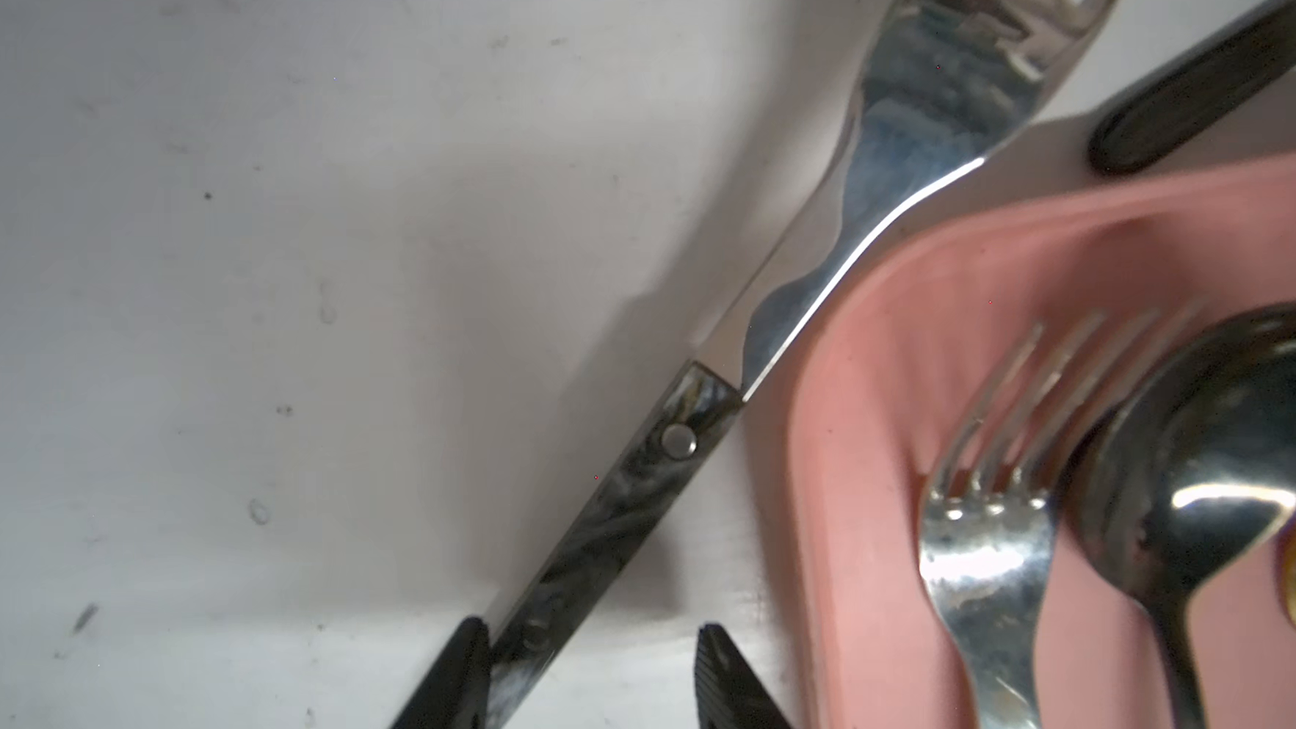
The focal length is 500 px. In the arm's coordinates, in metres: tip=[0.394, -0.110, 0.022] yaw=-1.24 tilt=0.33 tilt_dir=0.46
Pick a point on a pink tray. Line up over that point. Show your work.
Pink tray: pixel (1126, 247)
Where the gripper would land: (598, 606)
Offset right in the image ≈ 0.087 m
Offset up in the image ≈ 0.069 m
Image right, in the arm's axes = (cos(yaw), sin(yaw)) = (cos(-1.24), sin(-1.24)) = (0.325, -0.946)
Image up, in the arm's axes = (-sin(yaw), cos(yaw)) = (0.946, 0.325)
Move = offset right × image right + offset up × image up = 0.087 × (0.325, -0.946) + 0.069 × (0.946, 0.325) = (0.094, -0.060) m
Goal = tip + move = (0.394, -0.110) + (0.094, -0.060) = (0.488, -0.170) m
Distance to move = √(0.094² + (-0.060)²) = 0.112 m
Lined up before the move (within 0.02 m)? 0.112 ≥ 0.02, so no
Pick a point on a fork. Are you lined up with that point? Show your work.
Fork: pixel (988, 516)
Where the gripper would land: (598, 606)
Offset right in the image ≈ 0.074 m
Offset up in the image ≈ 0.023 m
Image right, in the arm's axes = (cos(yaw), sin(yaw)) = (cos(-1.24), sin(-1.24)) = (0.325, -0.946)
Image up, in the arm's axes = (-sin(yaw), cos(yaw)) = (0.946, 0.325)
Move = offset right × image right + offset up × image up = 0.074 × (0.325, -0.946) + 0.023 × (0.946, 0.325) = (0.046, -0.063) m
Goal = tip + move = (0.394, -0.110) + (0.046, -0.063) = (0.440, -0.173) m
Distance to move = √(0.046² + (-0.063)²) = 0.078 m
Lined up (within 0.02 m)? 0.078 ≥ 0.02, so no
